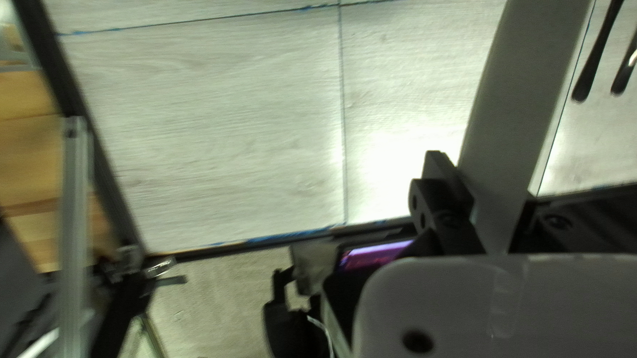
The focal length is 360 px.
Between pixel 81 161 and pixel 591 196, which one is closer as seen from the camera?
pixel 81 161

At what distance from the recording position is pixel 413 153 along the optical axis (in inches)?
19.55

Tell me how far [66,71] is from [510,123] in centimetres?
43.2

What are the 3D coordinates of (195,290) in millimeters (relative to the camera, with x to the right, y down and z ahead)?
(-538, 498, 1591)

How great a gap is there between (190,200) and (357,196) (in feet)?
0.77

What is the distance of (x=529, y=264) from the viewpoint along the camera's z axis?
0.08 metres

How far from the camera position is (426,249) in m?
0.11

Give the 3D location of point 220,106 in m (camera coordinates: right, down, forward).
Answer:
(-0.114, -0.087, 0.427)

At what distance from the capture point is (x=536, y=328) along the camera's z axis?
66 mm

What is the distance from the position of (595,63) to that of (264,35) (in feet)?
1.39

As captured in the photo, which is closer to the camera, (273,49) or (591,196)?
(273,49)

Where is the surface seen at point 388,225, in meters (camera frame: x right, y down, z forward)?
(0.113, 0.074, 0.558)

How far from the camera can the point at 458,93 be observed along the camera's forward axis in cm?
46.1

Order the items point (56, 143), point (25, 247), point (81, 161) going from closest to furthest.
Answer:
point (81, 161) < point (56, 143) < point (25, 247)

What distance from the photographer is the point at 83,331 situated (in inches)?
14.08

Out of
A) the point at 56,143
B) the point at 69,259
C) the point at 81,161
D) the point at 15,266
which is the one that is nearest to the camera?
the point at 69,259

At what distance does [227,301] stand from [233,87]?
1432 millimetres

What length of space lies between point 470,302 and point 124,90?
17.07 inches

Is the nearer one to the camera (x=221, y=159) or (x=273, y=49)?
(x=273, y=49)

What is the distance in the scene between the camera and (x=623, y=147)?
0.54 metres

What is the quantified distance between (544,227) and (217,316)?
1.79 metres

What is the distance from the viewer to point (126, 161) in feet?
1.47

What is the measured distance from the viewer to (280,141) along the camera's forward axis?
18.15 inches
